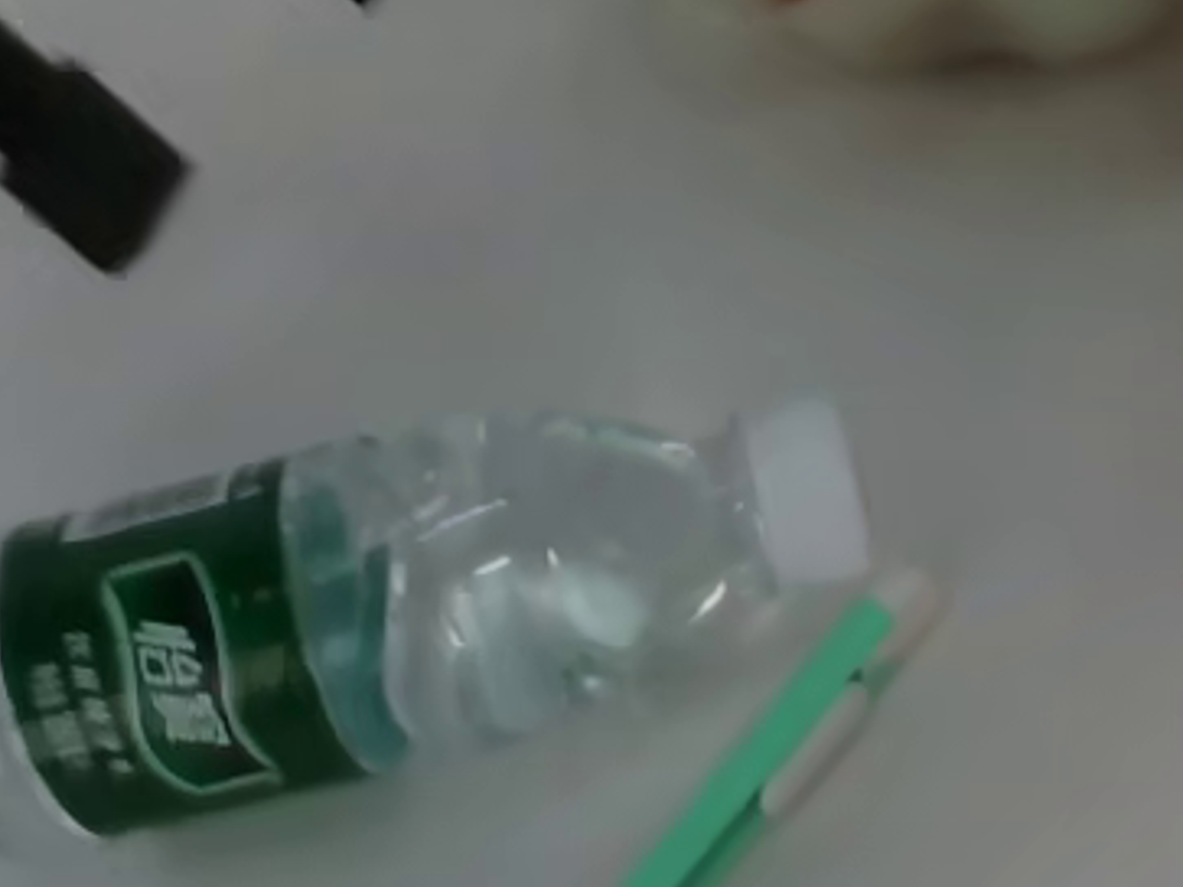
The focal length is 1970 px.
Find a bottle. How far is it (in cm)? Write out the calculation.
Pixel: (353, 608)
Edge pixels: (327, 448), (407, 761)
Apparent size = sqrt((407 - 327)^2 + (761 - 448)^2) = 323 px
Actual size: about 5.7 cm
Distance = focal length * actual size / apparent size = 1970 * 5.7 / 323 = 34.8 cm
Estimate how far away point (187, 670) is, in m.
0.335
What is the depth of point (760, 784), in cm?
33.9
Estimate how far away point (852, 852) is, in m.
0.336
